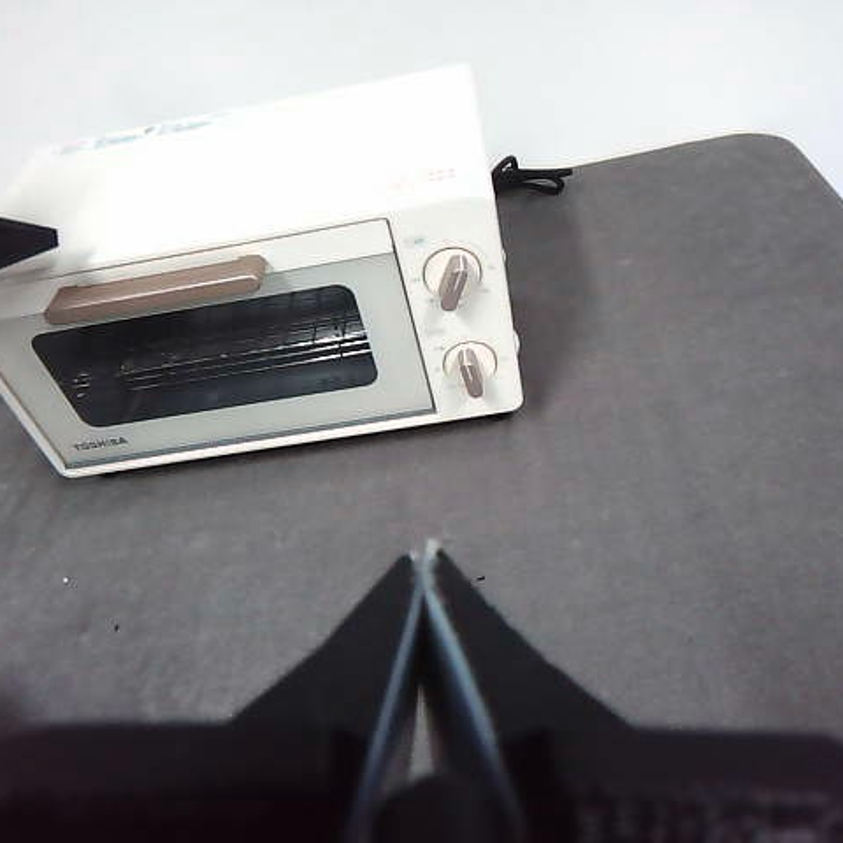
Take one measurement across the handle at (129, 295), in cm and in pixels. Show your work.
True size ~ 13.4 cm
Opposite edges: (45, 310), (263, 273)
Size in pixels = sqrt((263 - 45)**2 + (310 - 273)**2) = 221 px
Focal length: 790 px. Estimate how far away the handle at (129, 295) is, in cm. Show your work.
Depth = focal length * true size / size in pixels = 790 * 13.4 / 221 = 47.9 cm
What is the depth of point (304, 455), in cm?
61.9
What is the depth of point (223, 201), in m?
0.512
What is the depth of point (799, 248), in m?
0.701
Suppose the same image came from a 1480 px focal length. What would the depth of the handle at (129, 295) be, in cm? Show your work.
Depth = focal length * true size / size in pixels = 1480 * 13.4 / 221 = 89.7 cm
